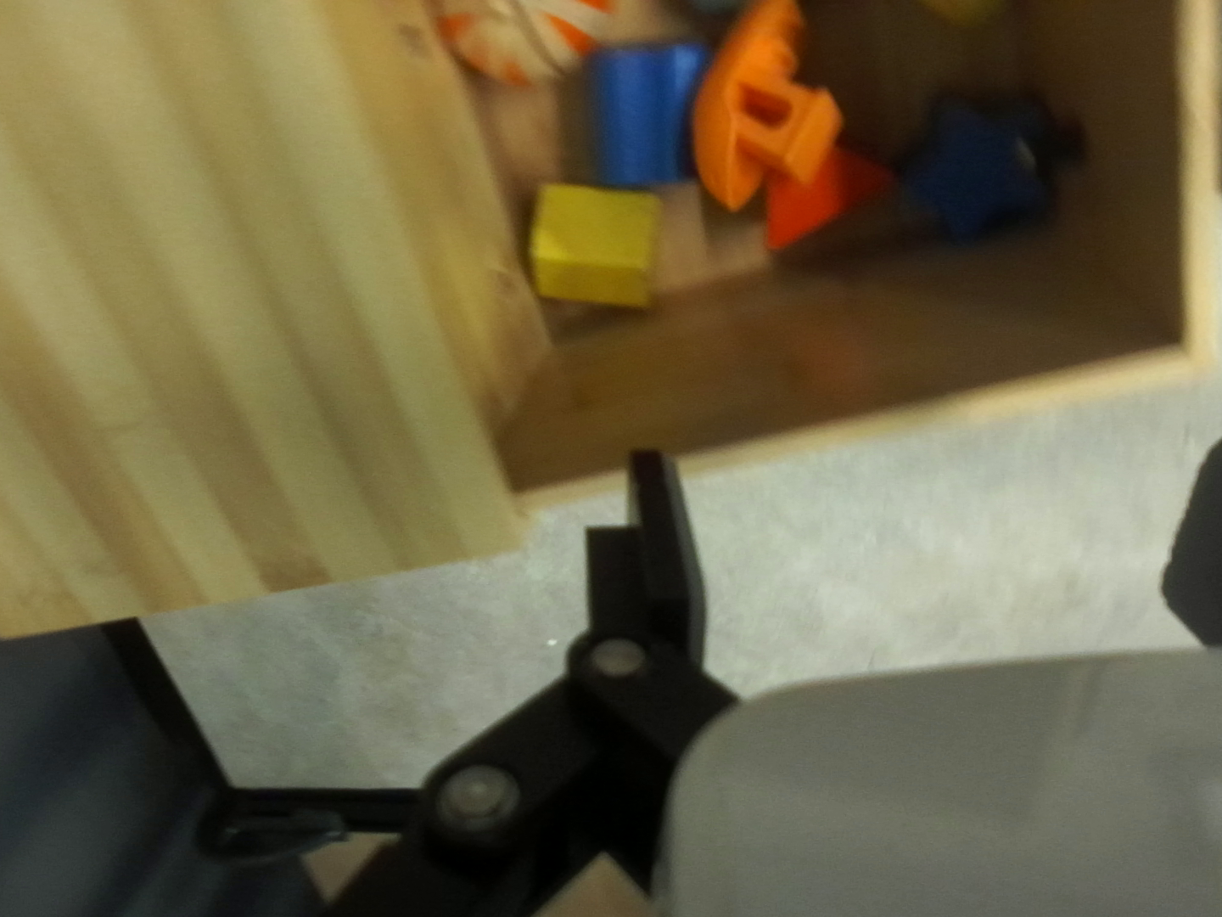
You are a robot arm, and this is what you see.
[request] If you subtract the horizontal image position of the red-orange triangle from that of the yellow block located at (594, 246), measured from the left edge, is the result positive?
[reply] no
[request] Which side of the frame should the arm head for if it wants to avoid the red-orange triangle: right or left?
[reply] left
